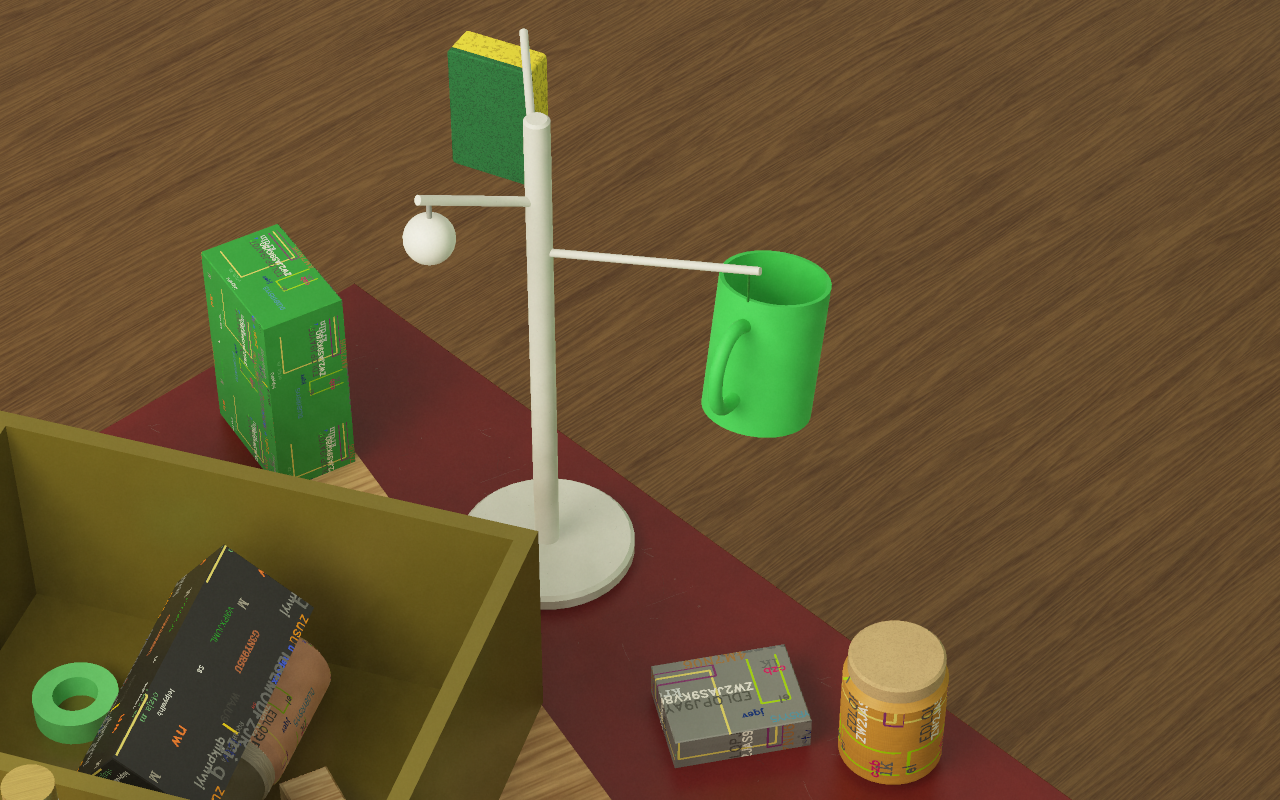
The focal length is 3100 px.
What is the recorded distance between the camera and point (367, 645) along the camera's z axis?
7.186ft

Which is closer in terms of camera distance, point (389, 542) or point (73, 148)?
point (389, 542)

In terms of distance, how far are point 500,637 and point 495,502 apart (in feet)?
0.975

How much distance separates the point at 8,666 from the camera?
7.260 ft

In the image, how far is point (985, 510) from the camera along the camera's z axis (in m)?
3.468

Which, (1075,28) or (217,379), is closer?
(217,379)

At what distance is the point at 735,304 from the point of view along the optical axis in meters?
2.067

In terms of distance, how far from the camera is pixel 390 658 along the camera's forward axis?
219.2cm

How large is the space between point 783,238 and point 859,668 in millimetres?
1779

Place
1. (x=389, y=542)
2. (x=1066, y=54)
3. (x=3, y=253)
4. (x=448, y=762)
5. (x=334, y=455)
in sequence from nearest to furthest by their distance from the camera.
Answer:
(x=448, y=762), (x=389, y=542), (x=334, y=455), (x=3, y=253), (x=1066, y=54)

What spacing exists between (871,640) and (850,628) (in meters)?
1.233

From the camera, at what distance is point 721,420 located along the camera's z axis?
2113mm

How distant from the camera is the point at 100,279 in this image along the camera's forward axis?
3763 mm

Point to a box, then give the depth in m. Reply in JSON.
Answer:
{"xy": [730, 706], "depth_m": 2.155}

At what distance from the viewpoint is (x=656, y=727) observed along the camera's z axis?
2177 mm

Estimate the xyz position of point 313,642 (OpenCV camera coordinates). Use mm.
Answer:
(-233, 173, 2206)

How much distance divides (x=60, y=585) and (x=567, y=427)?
4.471ft

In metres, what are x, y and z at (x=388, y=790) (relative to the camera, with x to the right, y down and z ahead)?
(-0.173, 0.268, 2.128)
